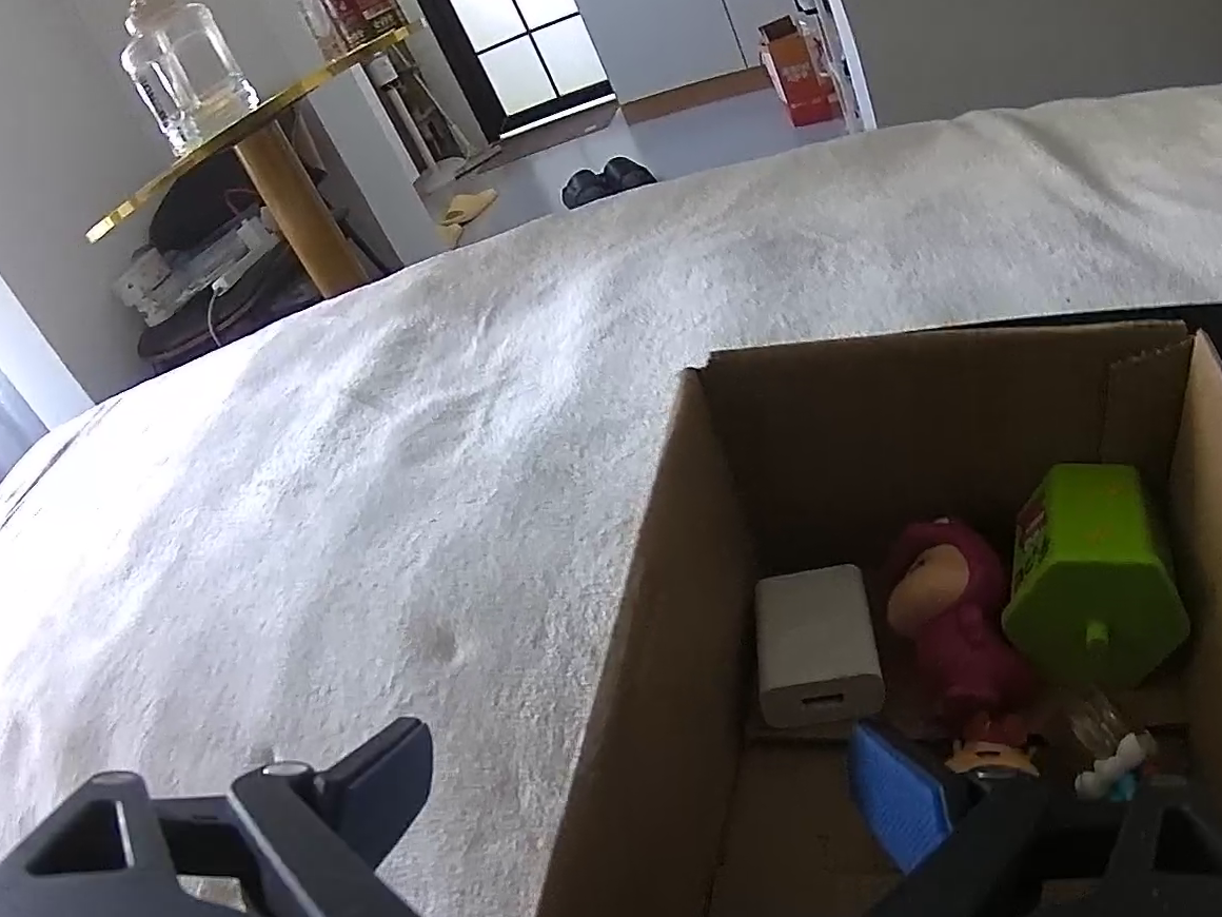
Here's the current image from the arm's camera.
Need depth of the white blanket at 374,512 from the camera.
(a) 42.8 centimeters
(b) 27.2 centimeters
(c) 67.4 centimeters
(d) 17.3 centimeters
(a) 42.8 centimeters
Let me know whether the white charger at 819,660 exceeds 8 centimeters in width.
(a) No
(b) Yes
(a) No
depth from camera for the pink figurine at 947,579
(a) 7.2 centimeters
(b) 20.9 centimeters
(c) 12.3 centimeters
(b) 20.9 centimeters
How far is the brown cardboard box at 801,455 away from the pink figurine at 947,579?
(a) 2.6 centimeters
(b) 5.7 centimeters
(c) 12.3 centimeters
(b) 5.7 centimeters
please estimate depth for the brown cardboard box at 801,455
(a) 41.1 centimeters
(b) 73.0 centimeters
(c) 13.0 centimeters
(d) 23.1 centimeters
(d) 23.1 centimeters
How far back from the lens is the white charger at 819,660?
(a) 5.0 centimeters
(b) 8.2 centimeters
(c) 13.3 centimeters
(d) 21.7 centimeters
(d) 21.7 centimeters
